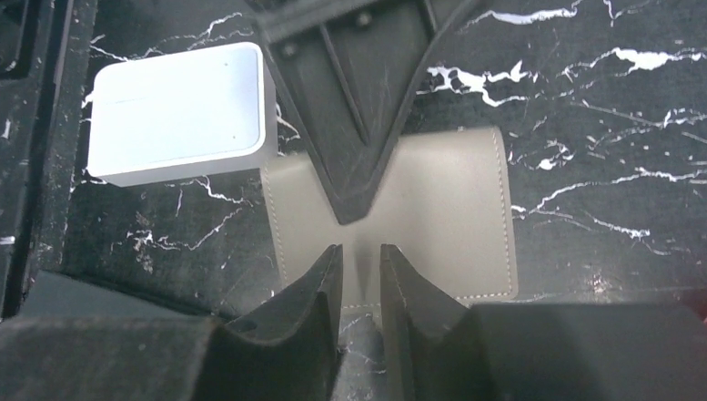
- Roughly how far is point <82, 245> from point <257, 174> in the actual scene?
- 113 mm
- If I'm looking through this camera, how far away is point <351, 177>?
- 164 mm
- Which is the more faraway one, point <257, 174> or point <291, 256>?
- point <257, 174>
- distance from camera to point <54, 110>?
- 268 mm
